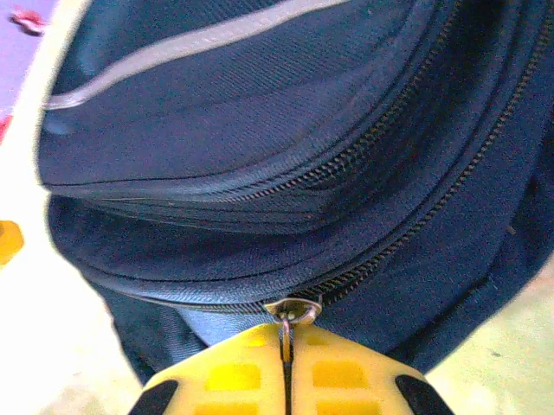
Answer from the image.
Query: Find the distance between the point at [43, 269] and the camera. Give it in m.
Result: 0.363 m
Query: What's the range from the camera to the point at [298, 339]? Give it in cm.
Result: 8.0 cm
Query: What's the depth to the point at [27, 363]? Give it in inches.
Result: 13.7 in
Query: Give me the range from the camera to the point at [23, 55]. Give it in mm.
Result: 509 mm
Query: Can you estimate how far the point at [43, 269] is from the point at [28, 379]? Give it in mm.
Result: 111 mm
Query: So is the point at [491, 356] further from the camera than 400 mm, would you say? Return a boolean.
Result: false
